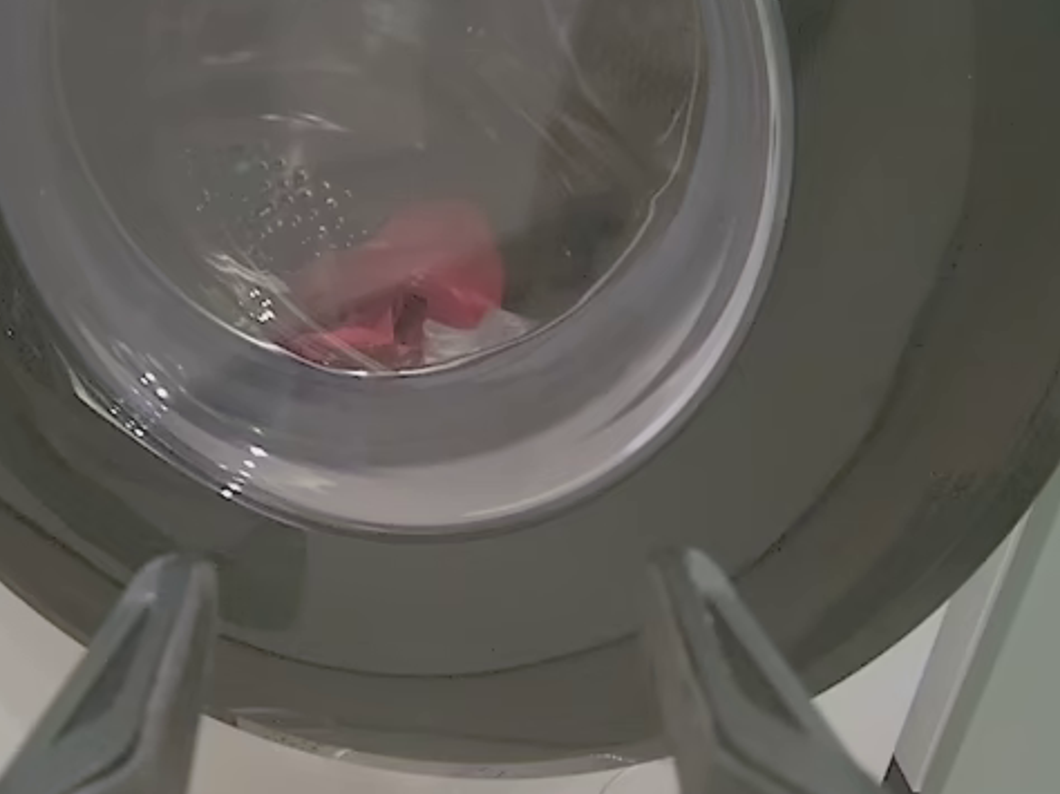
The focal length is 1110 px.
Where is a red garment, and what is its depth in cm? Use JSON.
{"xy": [421, 273], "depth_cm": 50.8}
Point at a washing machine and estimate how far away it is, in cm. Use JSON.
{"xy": [401, 110], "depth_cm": 46.5}
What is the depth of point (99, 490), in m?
0.50
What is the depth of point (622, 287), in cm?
49.4
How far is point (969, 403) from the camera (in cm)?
34.1
